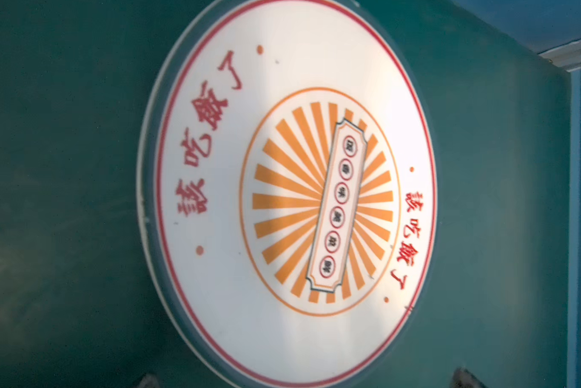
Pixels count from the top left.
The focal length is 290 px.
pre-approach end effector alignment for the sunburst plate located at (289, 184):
0.5 centimeters to the left and 3.9 centimeters up
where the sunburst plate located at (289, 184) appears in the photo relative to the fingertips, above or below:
above
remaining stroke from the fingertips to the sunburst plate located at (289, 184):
6.9 centimeters
